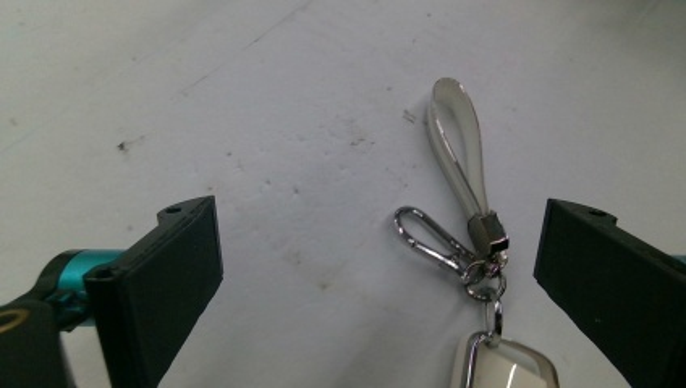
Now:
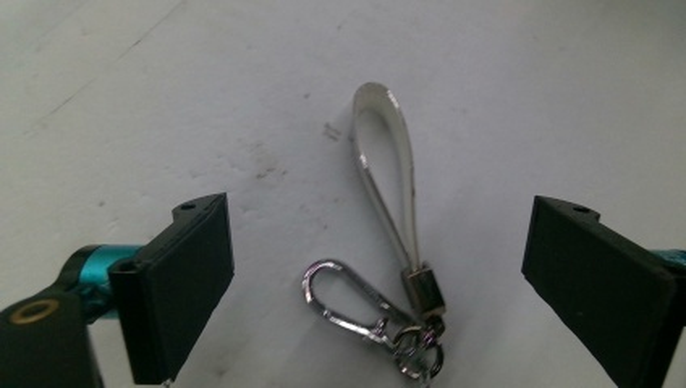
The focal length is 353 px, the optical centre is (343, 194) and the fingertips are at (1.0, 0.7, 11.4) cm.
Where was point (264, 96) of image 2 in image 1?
[356, 86]
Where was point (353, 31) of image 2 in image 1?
[425, 44]
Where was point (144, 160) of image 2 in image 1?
[262, 125]
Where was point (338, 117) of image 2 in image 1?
[414, 106]
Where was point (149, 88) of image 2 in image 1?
[266, 73]
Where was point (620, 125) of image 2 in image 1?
[642, 130]
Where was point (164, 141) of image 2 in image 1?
[277, 112]
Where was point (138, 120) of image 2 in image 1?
[257, 96]
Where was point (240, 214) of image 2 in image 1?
[338, 170]
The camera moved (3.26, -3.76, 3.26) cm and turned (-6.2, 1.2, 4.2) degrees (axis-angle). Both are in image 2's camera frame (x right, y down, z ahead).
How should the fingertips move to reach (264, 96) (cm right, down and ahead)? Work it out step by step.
Same point in image 1: (356, 86)
Lens distortion: small
With the camera's turn undone = (356, 86) rotated by (6.2, -1.2, -4.2) degrees = (339, 42)
Disparity in x = 339 − 264 = 75 px
Pixels from centre = 339 − 343 = -4 px
Depth = (focal length × move right − pixels from centre × move ahead) ÷ disparity = (353 × 3.26 − (-4) × 3.26) ÷ 75 = (1150.78 − (-13.04)) ÷ 75 = 1163.82 ÷ 75 = 15.5 cm
Right of the camera = (x − centre x) × depth ÷ focal length = (264 − 343) × 15.5 ÷ 353 = -3.5 cm
Down from the camera = (y − centre y) × depth ÷ focal length = (96 − 194) × 15.5 ÷ 353 = -4.3 cm
From the fingertips = (right, down, depth) − fingertips = (-3.5, -4.3, 15.5) − (1.0, 0.7, 11.4) = (-4.5, -5.0, 4.1) cm
Would closing now pinch that exact spot? no
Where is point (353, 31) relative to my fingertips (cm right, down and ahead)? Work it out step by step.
Same point in image 1: (425, 44)
Lens distortion: small
With the camera's turn undone = (425, 44) rotated by (6.2, -1.2, -4.2) degrees = (408, -8)
Disparity in x = 408 − 353 = 55 px
Pixels from centre = 408 − 343 = 65 px
Depth = (focal length × move right − pixels from centre × move ahead) ÷ disparity = (353 × 3.26 − 65 × 3.26) ÷ 55 = (1150.78 − 211.9) ÷ 55 = 938.88 ÷ 55 = 17.1 cm
Right of the camera = (x − centre x) × depth ÷ focal length = (353 − 343) × 17.1 ÷ 353 = 0.5 cm
Down from the camera = (y − centre y) × depth ÷ focal length = (31 − 194) × 17.1 ÷ 353 = -7.9 cm
From the fingertips = (right, down, depth) − fingertips = (0.5, -7.9, 17.1) − (1.0, 0.7, 11.4) = (-0.5, -8.6, 5.7) cm
Would closing now pinch that exact spot? no
